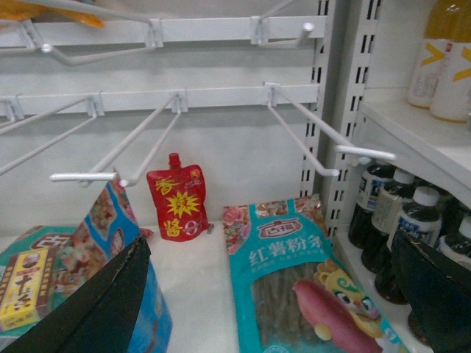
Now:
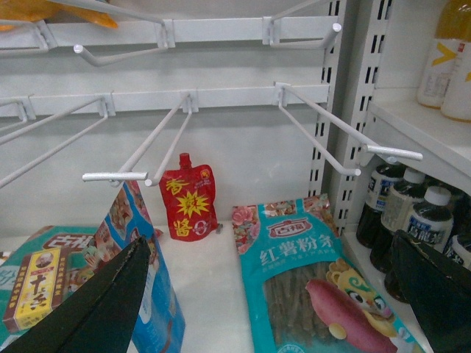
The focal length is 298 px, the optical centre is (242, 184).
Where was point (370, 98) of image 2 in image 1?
[361, 98]
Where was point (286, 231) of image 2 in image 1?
[276, 231]
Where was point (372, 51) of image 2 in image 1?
[361, 51]
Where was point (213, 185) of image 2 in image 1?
[204, 185]
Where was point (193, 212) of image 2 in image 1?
[184, 212]
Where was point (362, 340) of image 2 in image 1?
[348, 341]
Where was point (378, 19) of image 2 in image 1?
[367, 19]
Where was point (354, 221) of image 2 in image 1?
[346, 222]
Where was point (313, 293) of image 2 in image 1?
[300, 293]
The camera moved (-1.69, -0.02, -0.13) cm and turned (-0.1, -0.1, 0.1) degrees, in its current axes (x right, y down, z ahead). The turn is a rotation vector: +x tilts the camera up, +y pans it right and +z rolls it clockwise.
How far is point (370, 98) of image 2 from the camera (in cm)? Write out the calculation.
Same point in image 1: (361, 98)
Lens distortion: small
Without the rotation = (361, 98) rotated by (0.1, 0.1, -0.1) degrees = (362, 97)
Shift in x = 362 − 370 = -8 px, too small to triangulate
Estimated depth ≈ 52.6 cm
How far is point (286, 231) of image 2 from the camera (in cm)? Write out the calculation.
Same point in image 1: (276, 231)
Lens distortion: small
Without the rotation = (276, 231) rotated by (0.1, 0.1, -0.1) degrees = (277, 230)
Shift in x = 277 − 286 = -9 px, too small to triangulate
Estimated depth ≈ 52.6 cm
